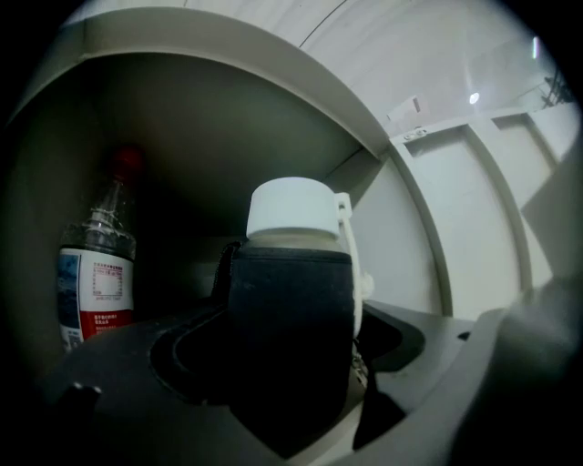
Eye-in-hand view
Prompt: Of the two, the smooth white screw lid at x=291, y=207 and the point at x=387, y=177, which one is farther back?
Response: The farther one is the point at x=387, y=177.

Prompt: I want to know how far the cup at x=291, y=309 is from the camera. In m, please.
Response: Estimated at 0.070 meters.

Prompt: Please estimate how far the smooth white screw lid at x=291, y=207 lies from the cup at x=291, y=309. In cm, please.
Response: Approximately 5.8 centimeters.

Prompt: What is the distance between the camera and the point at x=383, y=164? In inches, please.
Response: Roughly 5.2 inches from the viewpoint.

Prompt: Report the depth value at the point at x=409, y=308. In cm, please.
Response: Maybe 11.1 centimeters.

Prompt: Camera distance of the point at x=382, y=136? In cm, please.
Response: The point at x=382, y=136 sits about 10.5 centimeters away.

